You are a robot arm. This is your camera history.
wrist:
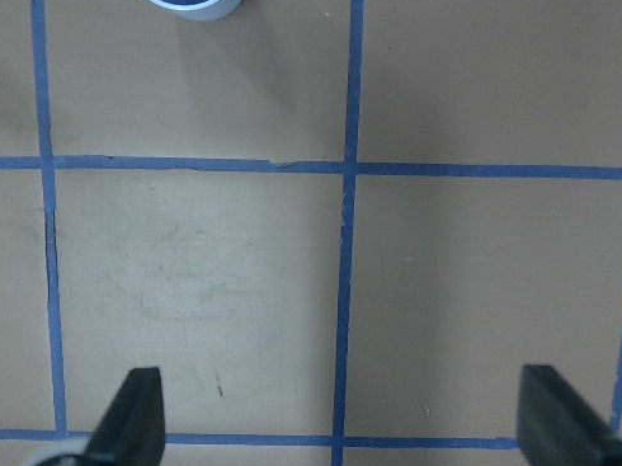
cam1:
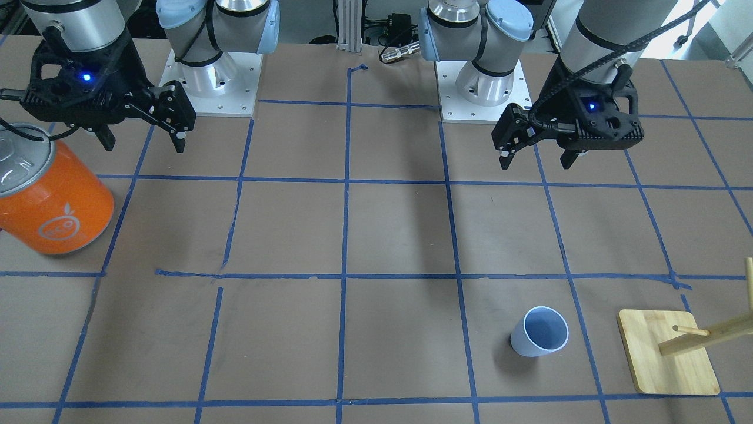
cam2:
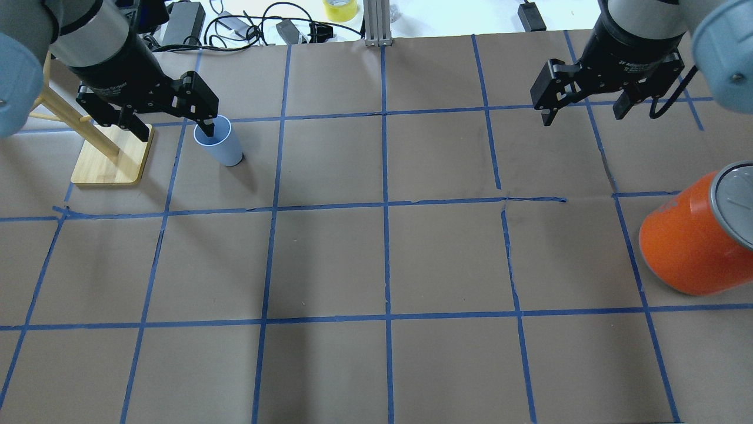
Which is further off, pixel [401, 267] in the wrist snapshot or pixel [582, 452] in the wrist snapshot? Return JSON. {"estimate": "pixel [401, 267] in the wrist snapshot"}
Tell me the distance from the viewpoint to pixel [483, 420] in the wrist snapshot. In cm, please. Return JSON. {"estimate_cm": 51.4}
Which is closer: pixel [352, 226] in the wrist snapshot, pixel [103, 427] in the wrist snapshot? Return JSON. {"estimate": "pixel [103, 427] in the wrist snapshot"}
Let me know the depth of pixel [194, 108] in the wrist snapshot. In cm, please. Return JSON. {"estimate_cm": 45.7}
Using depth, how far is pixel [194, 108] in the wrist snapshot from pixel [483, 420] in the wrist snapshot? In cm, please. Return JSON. {"estimate_cm": 35.5}
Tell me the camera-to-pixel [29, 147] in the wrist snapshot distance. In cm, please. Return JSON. {"estimate_cm": 45.9}
